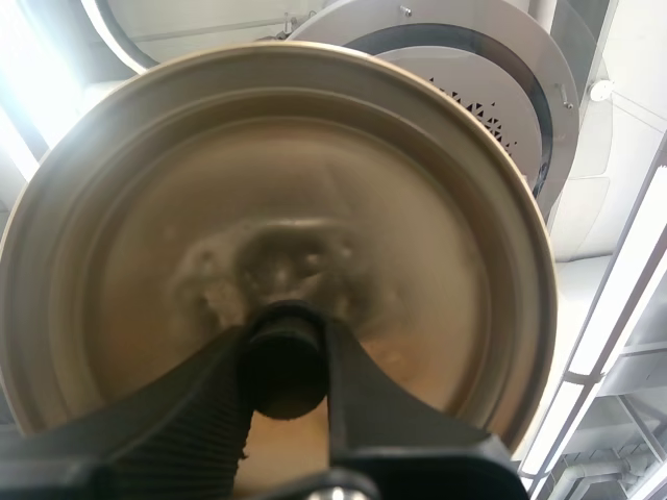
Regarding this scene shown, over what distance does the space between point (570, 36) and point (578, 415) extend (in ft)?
6.00

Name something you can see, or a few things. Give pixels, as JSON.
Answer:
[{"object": "lid", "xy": [281, 189]}]

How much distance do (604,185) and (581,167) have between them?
7.56 inches

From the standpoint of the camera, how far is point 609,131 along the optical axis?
177.4cm

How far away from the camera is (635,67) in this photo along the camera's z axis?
160.6 centimetres

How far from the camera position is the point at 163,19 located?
1.54 m

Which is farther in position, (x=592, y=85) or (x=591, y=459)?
(x=591, y=459)

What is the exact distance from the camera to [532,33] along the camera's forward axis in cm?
124.5

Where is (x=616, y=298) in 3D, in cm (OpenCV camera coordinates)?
(109.3, 19.7, 159.2)

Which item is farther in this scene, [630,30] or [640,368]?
[640,368]

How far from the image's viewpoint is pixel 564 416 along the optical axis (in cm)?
214.4

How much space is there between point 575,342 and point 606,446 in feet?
6.63

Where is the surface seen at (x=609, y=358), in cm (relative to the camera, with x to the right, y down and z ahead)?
(120.2, 49.4, 179.9)

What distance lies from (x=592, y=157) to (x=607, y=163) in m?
0.08

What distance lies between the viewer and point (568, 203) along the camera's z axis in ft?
6.55

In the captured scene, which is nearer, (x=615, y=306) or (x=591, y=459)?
(x=615, y=306)

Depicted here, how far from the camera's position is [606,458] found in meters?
3.18

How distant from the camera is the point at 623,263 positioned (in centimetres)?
149.1
